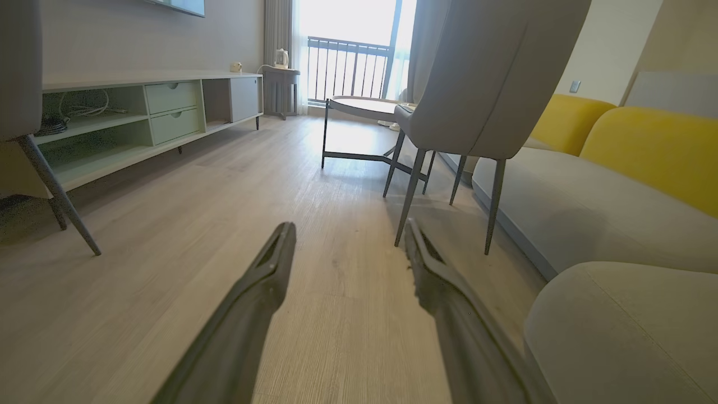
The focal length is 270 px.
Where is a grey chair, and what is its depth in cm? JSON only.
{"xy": [482, 84], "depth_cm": 84.5}
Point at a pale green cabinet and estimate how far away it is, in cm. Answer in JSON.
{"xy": [151, 111], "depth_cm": 136.6}
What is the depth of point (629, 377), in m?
0.39
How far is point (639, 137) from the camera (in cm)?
132.1
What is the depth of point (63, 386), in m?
0.53
